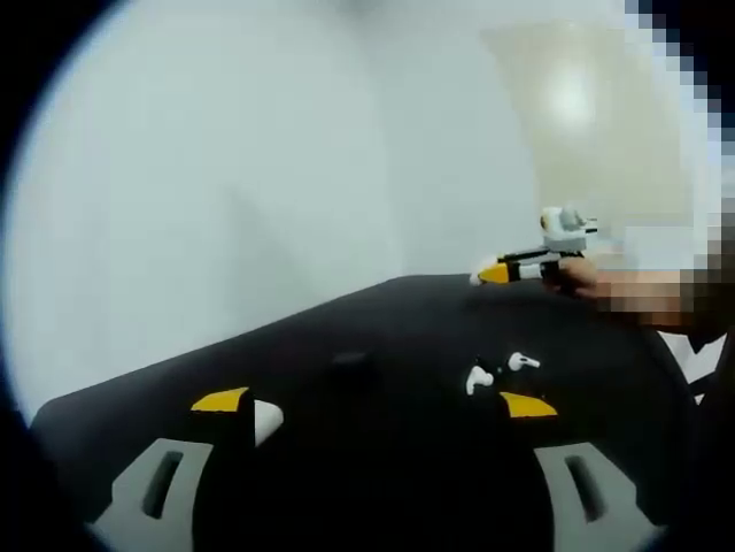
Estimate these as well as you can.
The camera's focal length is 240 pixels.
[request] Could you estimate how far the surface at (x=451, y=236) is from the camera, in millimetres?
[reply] I'd say 770 mm.
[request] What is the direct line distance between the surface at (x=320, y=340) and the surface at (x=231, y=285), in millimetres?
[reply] Around 247 mm, point to point.
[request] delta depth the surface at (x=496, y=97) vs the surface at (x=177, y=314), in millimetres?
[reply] Approximately 177 mm.
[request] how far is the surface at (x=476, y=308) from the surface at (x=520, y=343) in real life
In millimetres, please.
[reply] approx 156 mm
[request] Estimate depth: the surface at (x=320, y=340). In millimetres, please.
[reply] Approximately 370 mm.
